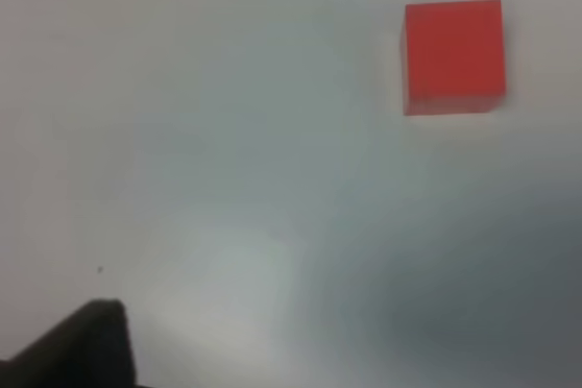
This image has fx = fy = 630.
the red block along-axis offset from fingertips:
0.16 metres
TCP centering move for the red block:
0.05 metres right, then 0.01 metres up
